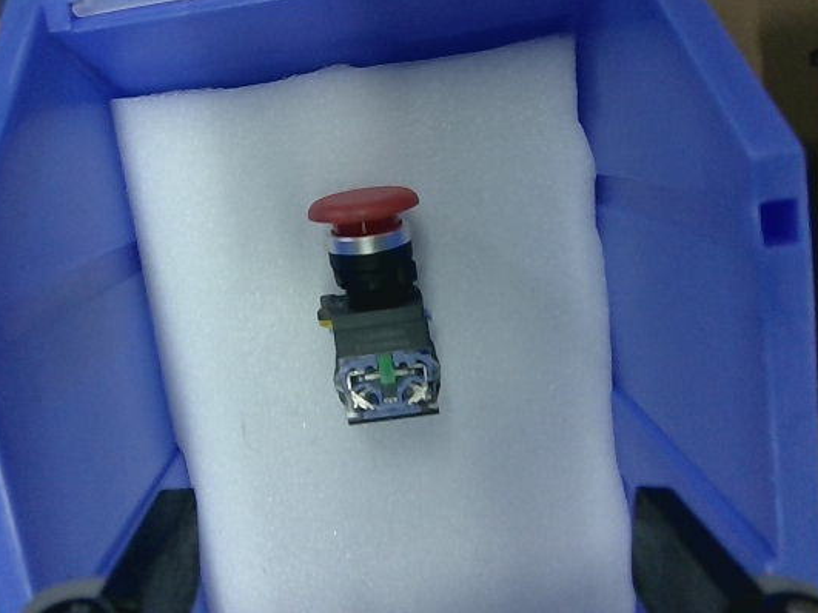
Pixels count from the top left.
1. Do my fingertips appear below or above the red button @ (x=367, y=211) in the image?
Below
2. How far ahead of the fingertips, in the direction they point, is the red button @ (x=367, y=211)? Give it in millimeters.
80 millimeters
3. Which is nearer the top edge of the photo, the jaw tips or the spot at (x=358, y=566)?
The jaw tips
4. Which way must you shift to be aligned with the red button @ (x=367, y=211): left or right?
Left
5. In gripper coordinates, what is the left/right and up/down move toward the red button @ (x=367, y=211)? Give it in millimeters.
13 millimeters left, then 60 millimeters up
